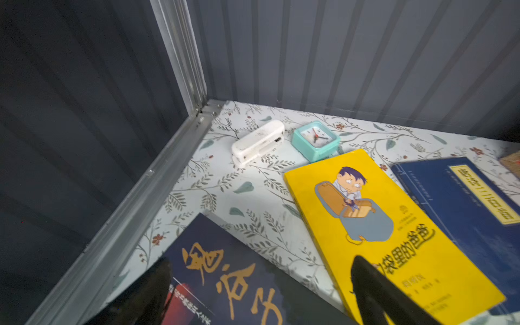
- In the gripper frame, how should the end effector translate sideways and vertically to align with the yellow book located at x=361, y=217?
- 13.4 centimetres right, then 8.0 centimetres down.
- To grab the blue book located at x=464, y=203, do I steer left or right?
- Right.
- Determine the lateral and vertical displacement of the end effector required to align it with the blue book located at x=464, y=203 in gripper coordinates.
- 28.8 centimetres right, then 7.6 centimetres down.
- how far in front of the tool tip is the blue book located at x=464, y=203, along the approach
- 14.0 centimetres.
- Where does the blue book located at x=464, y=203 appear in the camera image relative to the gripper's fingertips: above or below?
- Above.
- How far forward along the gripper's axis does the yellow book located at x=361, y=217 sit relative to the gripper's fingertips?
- 12.0 centimetres.
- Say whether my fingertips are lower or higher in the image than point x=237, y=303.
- Higher.
